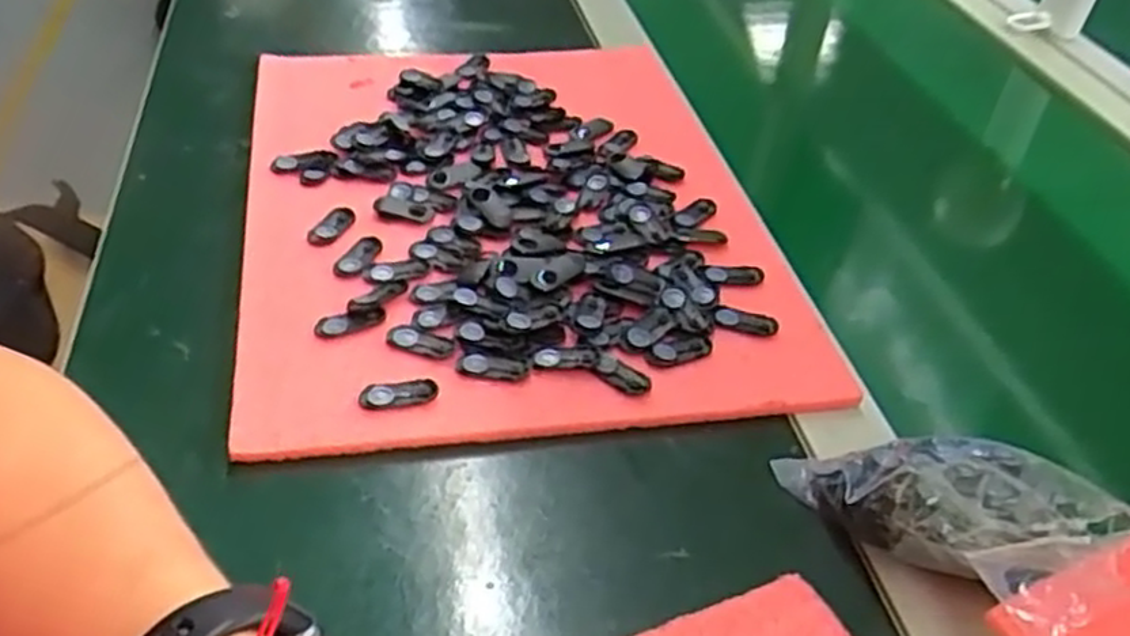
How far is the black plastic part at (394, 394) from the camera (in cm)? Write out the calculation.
Endpoints: (358, 399), (438, 390)
Physical size ~ 3.3 cm
Size in pixels = sqrt((438 - 358)**2 + (399 - 390)**2) = 81 px
Focal length ~ 920 px
Depth = focal length * physical size / size in pixels = 920 * 3.3 / 81 = 37.5 cm
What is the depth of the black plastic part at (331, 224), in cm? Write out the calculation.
Endpoints: (312, 244), (351, 209)
Physical size ~ 2.6 cm
Size in pixels = sqrt((351 - 312)**2 + (244 - 209)**2) = 52 px
Depth = focal length * physical size / size in pixels = 920 * 2.6 / 52 = 46.0 cm
